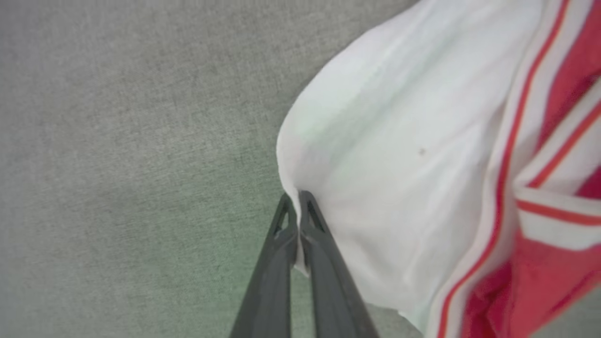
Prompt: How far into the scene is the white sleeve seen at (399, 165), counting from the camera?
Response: 0.090 m.

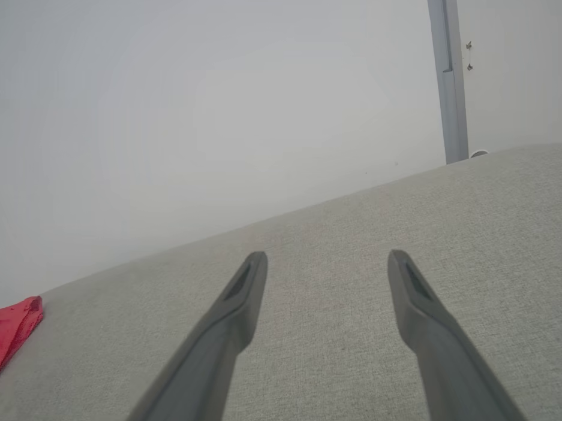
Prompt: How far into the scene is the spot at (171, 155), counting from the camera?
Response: 0.617 m.

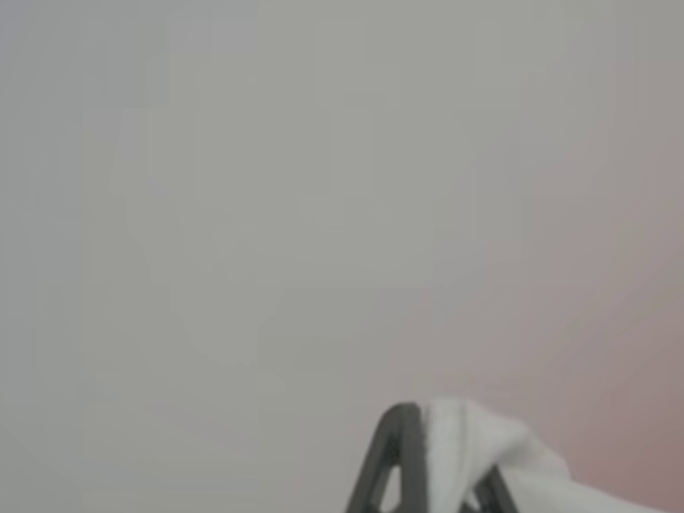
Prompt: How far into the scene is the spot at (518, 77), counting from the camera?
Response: 0.232 m.

